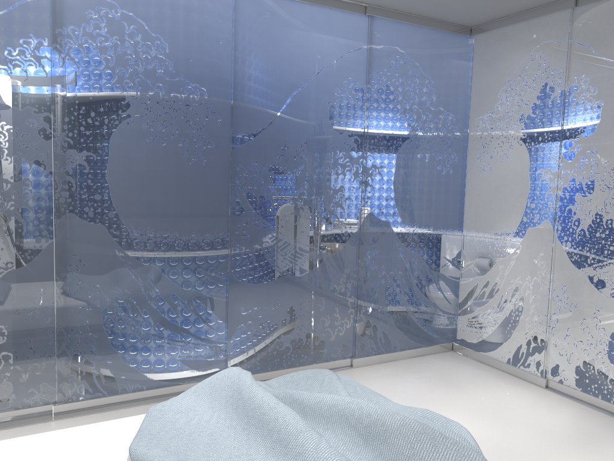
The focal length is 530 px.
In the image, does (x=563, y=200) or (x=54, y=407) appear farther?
(x=563, y=200)

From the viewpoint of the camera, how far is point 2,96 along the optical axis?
2914 millimetres

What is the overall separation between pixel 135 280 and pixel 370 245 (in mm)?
1775

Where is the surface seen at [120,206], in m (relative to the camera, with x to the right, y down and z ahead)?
(-1.14, -0.14, 3.25)

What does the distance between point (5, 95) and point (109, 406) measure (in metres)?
1.93

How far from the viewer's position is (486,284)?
432 centimetres

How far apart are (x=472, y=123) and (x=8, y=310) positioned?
11.9ft

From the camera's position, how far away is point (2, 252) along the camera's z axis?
299 cm

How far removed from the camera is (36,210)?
3.05m

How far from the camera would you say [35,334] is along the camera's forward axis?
122 inches

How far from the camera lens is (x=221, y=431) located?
2.12 m

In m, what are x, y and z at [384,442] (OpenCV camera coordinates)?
(0.28, 0.77, 1.93)

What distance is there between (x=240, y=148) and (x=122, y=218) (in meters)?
0.89

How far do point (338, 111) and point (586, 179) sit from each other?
1.76 metres

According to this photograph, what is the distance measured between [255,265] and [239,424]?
1666 mm

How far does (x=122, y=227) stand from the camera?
327 centimetres

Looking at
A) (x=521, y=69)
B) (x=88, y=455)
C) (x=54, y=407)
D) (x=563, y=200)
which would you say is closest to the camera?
(x=88, y=455)

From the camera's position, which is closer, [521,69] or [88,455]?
[88,455]

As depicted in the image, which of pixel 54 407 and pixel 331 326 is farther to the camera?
pixel 331 326

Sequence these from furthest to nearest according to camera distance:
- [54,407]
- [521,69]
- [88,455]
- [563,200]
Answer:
[521,69] → [563,200] → [54,407] → [88,455]

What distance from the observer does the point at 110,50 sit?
3133mm

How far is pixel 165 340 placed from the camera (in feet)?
11.4

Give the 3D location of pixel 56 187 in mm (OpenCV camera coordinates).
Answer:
(-1446, -247, 3065)
